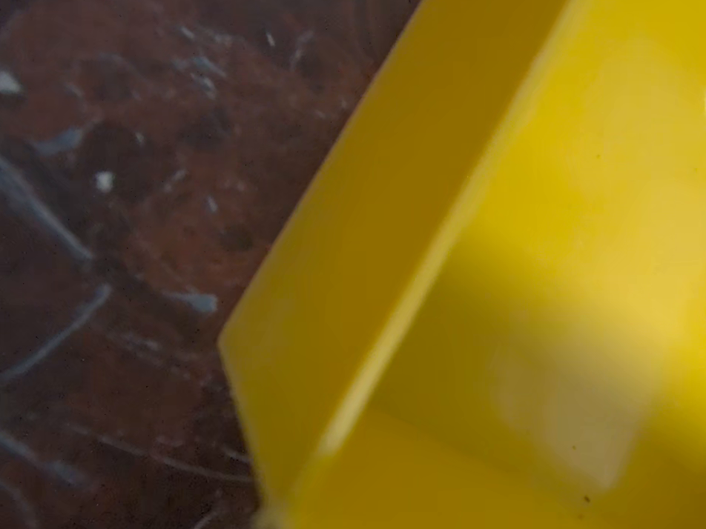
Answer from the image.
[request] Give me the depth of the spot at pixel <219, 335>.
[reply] Looks like 9.1 cm.
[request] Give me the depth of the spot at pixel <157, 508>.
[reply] Looks like 8.9 cm.
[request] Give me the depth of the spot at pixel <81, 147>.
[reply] Looks like 8.4 cm.
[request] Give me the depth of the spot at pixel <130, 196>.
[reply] Looks like 8.6 cm.
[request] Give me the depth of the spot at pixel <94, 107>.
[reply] Looks like 8.4 cm.
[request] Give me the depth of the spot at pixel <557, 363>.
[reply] Looks like 11.0 cm.
